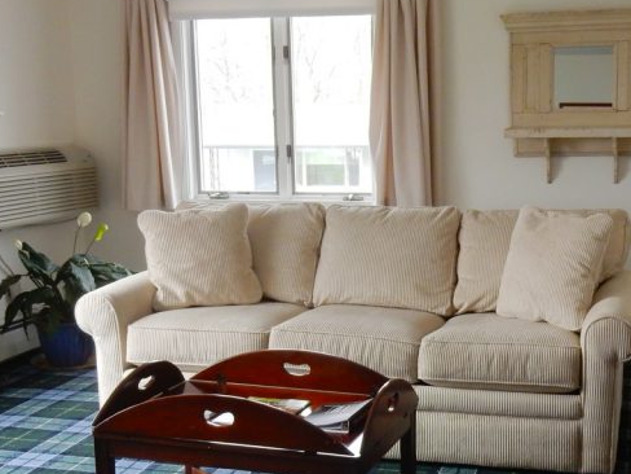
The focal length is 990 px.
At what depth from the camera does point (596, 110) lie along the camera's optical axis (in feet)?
17.6

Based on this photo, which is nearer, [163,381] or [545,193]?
[163,381]

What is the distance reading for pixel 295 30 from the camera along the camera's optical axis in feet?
19.5

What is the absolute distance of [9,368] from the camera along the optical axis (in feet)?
18.2

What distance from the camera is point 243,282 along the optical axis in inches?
179

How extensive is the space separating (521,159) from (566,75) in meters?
0.53

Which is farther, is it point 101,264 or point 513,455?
point 101,264

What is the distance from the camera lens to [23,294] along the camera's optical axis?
5.30 m

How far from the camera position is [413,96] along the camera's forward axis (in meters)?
5.57

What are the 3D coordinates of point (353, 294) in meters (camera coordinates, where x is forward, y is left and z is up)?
(4.42, -0.17, -0.26)

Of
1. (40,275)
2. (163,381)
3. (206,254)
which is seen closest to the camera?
(163,381)

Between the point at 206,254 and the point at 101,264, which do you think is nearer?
the point at 206,254

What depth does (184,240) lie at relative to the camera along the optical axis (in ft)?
14.9

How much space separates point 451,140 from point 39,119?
95.3 inches

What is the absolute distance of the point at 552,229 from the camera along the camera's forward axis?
401 cm

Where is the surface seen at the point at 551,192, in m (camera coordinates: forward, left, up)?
(5.55, -1.34, 0.26)

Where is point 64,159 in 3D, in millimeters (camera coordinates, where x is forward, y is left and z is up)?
(5994, 1451, 444)

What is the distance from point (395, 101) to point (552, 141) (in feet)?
3.01

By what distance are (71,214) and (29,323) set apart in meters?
0.76

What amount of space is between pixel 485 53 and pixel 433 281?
1.83m

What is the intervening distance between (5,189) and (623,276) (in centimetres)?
325

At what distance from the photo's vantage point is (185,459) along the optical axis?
292 cm

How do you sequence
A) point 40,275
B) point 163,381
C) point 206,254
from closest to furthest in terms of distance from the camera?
point 163,381 → point 206,254 → point 40,275
